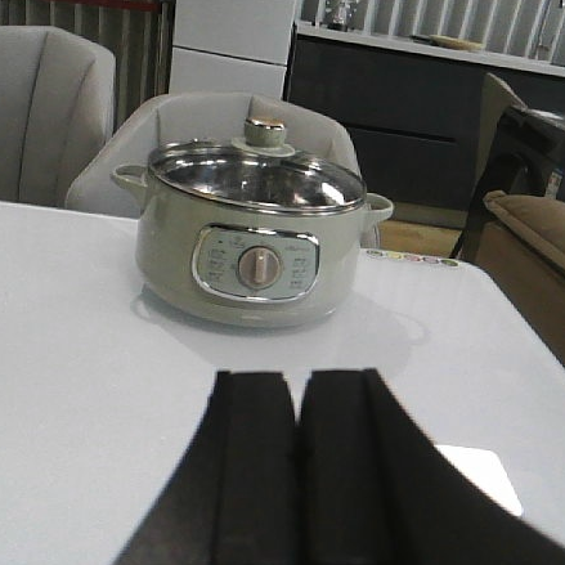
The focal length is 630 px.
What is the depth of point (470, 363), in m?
0.665
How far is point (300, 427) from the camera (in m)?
0.103
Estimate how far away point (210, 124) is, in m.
1.041
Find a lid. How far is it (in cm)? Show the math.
Location: (301, 183)
Endpoints: (149, 167), (364, 190)
Span in the image = √((364 - 149)² + (190 - 167)²) = 216 px
Actual span ≈ 22.6 cm
Depth = focal length · actual span / span in the image = 630 · 22.6 / 216 = 65.9 cm
